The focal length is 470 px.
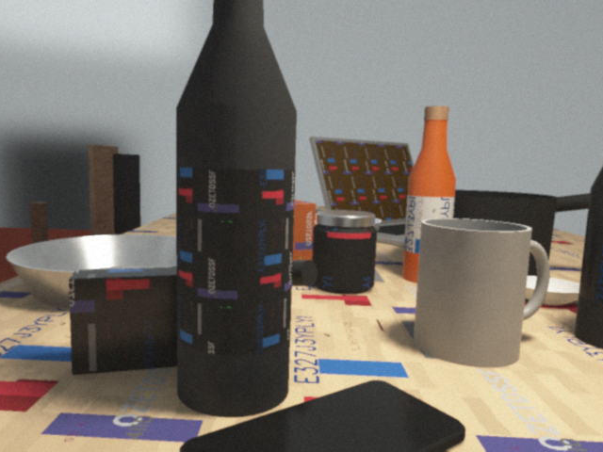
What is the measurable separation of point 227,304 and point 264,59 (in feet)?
0.476

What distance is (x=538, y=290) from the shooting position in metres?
0.429

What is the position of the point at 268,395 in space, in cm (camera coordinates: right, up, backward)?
(-2.1, -10.5, -29.2)

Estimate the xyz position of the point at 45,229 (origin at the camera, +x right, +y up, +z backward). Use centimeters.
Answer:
(-125.7, -1.6, -223.3)

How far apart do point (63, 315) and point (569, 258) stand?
811 millimetres

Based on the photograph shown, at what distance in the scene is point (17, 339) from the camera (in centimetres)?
38.5

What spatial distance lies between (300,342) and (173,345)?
0.375ft

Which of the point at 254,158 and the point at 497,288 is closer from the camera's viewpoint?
the point at 254,158

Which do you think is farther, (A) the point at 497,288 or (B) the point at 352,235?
(B) the point at 352,235

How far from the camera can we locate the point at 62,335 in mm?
398

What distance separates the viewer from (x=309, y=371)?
13.88 inches

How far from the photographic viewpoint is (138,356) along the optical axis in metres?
0.338

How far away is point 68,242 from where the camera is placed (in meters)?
0.621

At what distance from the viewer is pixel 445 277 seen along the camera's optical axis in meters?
0.378

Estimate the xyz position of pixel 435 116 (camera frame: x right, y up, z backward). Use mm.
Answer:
(172, 141, -617)

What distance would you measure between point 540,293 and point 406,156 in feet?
2.975

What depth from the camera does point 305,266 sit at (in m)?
0.384

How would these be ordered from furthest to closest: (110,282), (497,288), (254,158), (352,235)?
1. (352,235)
2. (497,288)
3. (110,282)
4. (254,158)

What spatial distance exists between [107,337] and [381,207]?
915 millimetres

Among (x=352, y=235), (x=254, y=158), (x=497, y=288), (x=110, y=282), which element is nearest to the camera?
(x=254, y=158)

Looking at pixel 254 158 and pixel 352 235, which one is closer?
pixel 254 158

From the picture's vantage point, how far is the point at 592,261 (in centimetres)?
43.2

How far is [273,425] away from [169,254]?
17.19 inches
